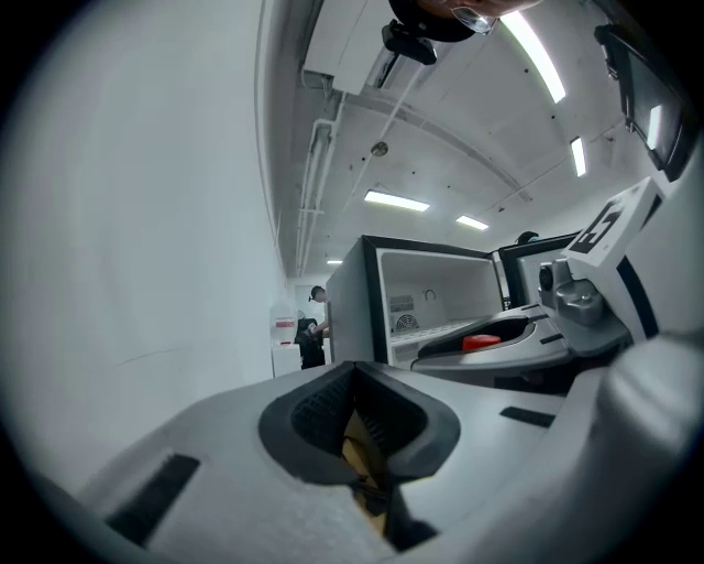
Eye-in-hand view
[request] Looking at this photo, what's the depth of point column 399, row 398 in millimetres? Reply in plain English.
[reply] Relative to the camera, point column 399, row 398 sits at a depth of 64 mm.
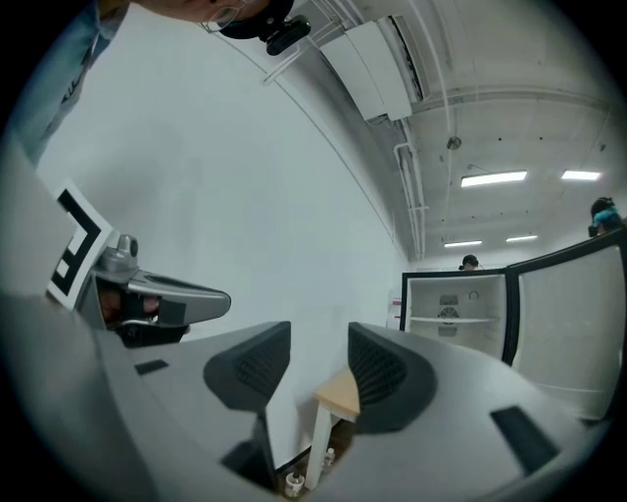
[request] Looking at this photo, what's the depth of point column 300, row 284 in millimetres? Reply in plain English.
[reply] Relative to the camera, point column 300, row 284 sits at a depth of 643 mm.
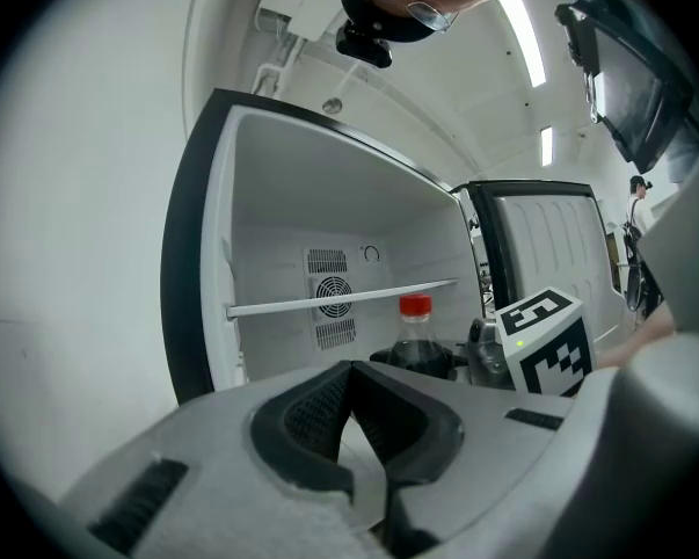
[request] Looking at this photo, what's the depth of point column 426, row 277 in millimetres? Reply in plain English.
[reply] Relative to the camera, point column 426, row 277 sits at a depth of 363 mm.
